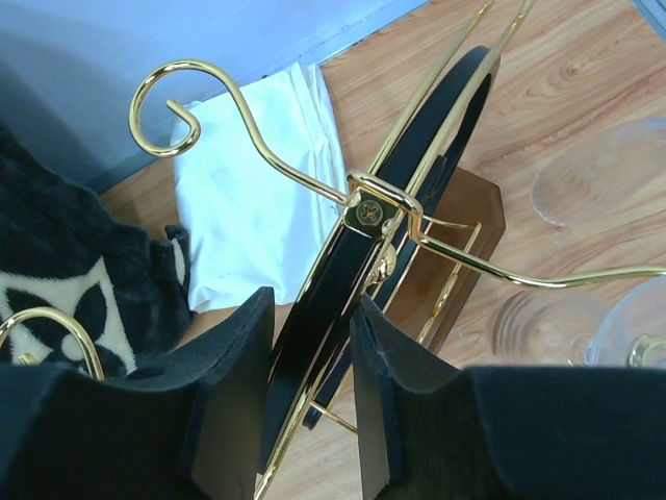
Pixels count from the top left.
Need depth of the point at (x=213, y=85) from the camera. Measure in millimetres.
Approx. 474 millimetres
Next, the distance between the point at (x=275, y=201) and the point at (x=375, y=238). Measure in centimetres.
Approx. 32.2 centimetres
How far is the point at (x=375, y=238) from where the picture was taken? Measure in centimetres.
Approx. 12.7 centimetres
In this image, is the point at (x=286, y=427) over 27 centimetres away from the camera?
No
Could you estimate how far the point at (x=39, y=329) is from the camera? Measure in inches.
Approx. 11.9 inches
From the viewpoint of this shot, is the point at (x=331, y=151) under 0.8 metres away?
Yes
